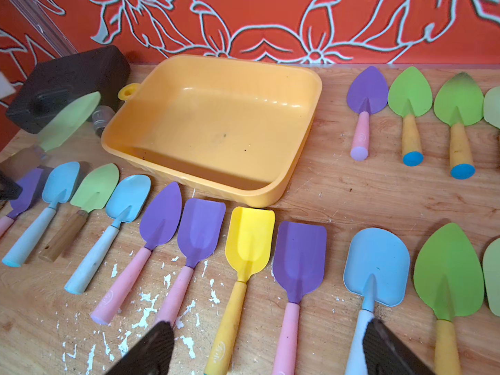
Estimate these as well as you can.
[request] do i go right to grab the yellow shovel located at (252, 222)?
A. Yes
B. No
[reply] B.
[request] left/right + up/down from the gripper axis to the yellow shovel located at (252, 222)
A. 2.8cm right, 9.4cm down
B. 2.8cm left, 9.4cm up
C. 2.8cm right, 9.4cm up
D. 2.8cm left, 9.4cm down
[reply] D.
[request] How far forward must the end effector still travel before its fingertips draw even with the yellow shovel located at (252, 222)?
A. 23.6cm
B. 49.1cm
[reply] A.
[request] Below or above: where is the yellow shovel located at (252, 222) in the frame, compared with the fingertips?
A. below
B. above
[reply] B.
